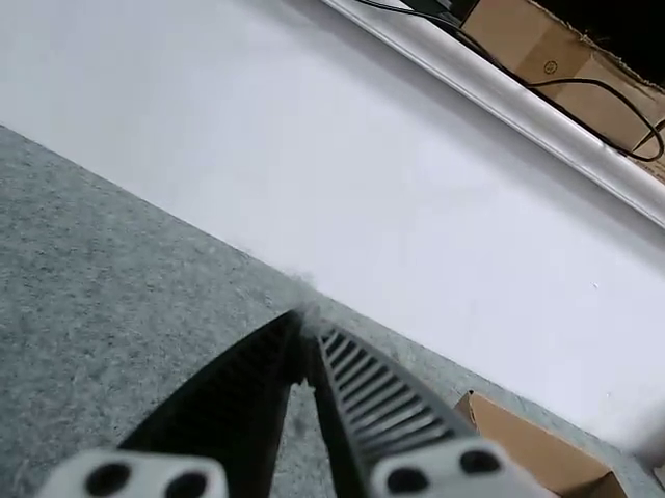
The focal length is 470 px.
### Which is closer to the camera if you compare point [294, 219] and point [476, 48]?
Point [476, 48].

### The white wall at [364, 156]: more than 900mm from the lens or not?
No.

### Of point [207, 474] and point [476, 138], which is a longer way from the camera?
Point [476, 138].

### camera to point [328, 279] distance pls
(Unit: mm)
Approximately 494mm.

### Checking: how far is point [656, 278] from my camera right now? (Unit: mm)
Approximately 490mm.

